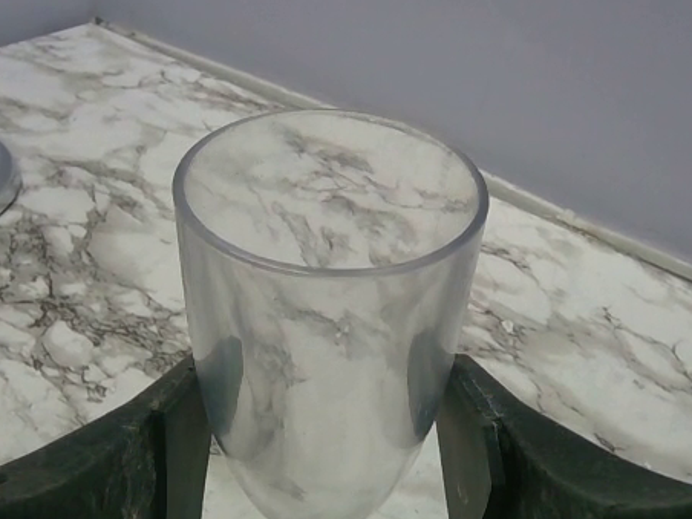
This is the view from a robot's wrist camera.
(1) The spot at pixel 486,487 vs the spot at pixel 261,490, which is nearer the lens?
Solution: The spot at pixel 486,487.
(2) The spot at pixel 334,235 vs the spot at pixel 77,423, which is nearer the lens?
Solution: The spot at pixel 334,235.
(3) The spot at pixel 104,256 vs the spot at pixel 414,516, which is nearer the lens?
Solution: The spot at pixel 414,516.
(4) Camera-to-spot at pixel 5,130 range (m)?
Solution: 0.518 m.
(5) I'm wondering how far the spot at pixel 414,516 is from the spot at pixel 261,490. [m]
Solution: 0.198 m.
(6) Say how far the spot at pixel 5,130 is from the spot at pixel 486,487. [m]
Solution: 0.547 m.
